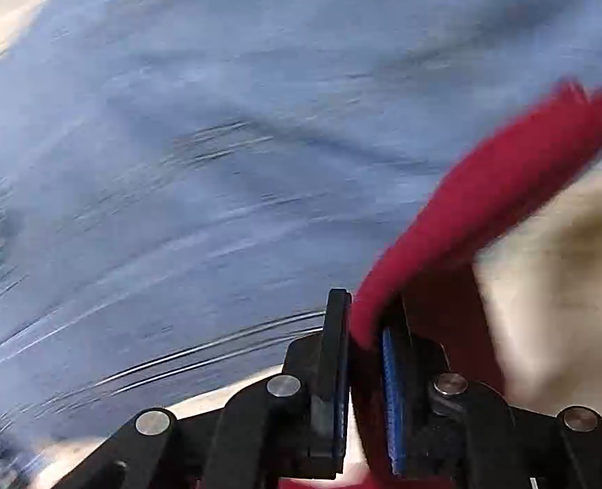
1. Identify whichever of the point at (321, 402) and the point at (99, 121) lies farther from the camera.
The point at (99, 121).
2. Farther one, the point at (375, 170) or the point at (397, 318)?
The point at (375, 170).
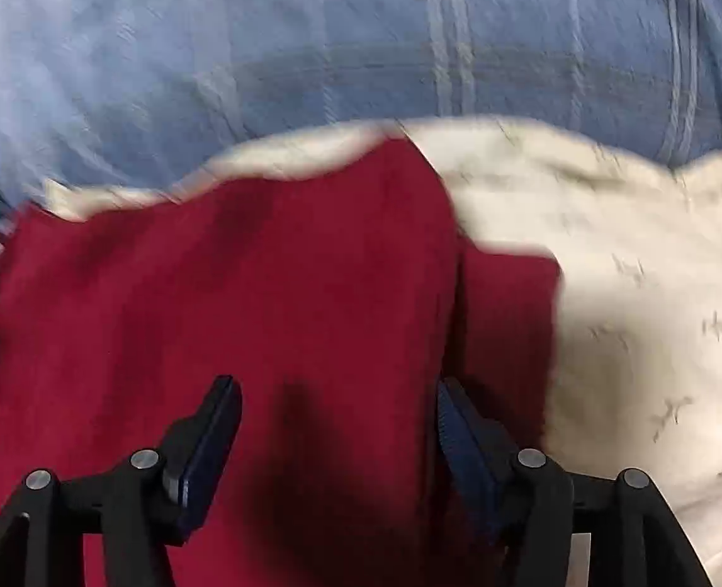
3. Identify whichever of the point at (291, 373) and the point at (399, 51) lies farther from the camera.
The point at (399, 51).
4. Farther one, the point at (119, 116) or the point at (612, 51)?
The point at (119, 116).
